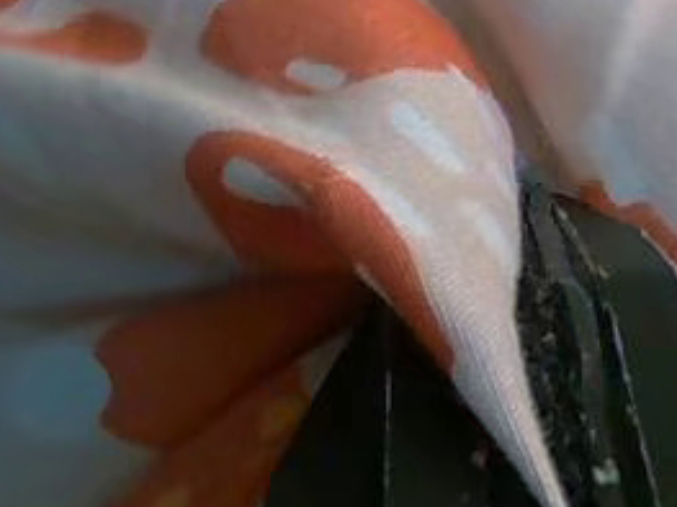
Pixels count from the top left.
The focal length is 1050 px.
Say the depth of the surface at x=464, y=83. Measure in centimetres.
9.2 centimetres
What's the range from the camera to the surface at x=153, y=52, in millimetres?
101 millimetres
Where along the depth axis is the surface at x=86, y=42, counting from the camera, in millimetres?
106 millimetres
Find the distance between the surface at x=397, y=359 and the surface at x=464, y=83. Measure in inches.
1.2 inches
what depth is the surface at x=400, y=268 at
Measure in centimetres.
7.0 centimetres
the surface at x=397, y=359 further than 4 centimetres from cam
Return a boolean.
true
